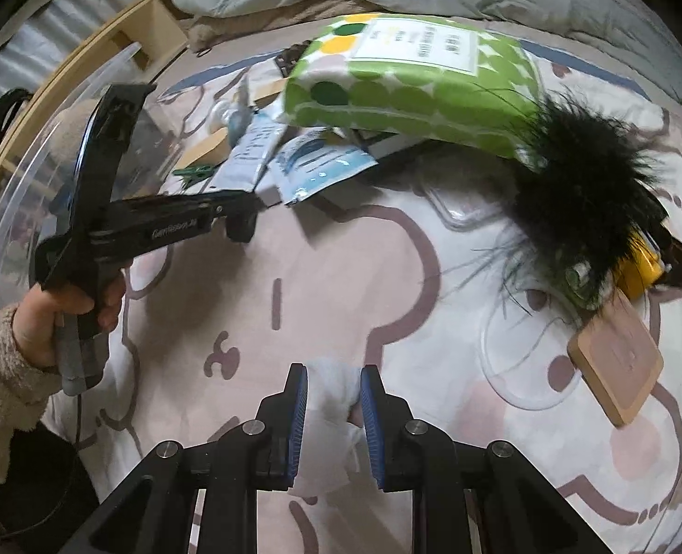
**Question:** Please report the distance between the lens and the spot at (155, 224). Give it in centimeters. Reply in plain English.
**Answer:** The depth at the spot at (155, 224) is 14.0cm.

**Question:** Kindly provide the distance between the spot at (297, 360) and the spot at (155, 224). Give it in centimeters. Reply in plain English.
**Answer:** Measured in 3D, the distance from the spot at (297, 360) to the spot at (155, 224) is 12.6cm.

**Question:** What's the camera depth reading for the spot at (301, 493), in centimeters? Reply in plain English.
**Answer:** From the look of it, the spot at (301, 493) is 14.6cm from the camera.

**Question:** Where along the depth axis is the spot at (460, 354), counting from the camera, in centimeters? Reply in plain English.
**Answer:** The camera sees the spot at (460, 354) at a depth of 15.8cm.

